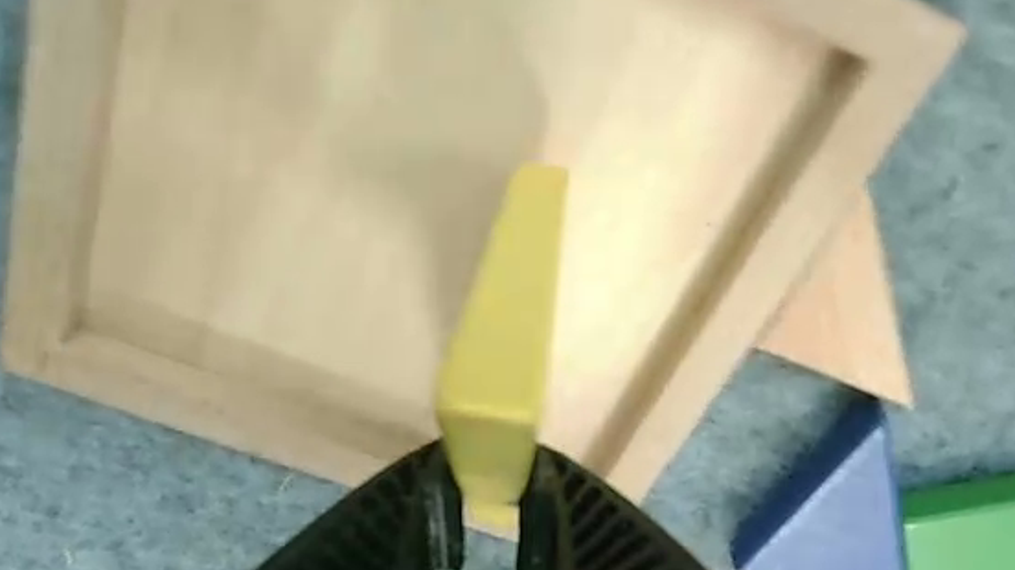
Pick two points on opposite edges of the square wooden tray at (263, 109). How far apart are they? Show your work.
True span: about 13.3 cm
Opposite edges: (19, 149), (867, 198)
Span in the image = sqrt((867 - 19)^2 + (198 - 149)^2) = 849 px
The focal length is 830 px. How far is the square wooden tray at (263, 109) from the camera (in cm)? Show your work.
Distance from the camera = focal length * true span / span in the image = 830 * 13.3 / 849 = 13.0 cm
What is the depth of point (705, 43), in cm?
12.7
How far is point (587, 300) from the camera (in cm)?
15.1
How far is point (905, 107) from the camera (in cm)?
12.3
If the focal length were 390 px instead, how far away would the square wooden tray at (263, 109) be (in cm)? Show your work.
Distance from the camera = focal length * true span / span in the image = 390 * 13.3 / 849 = 6.1 cm
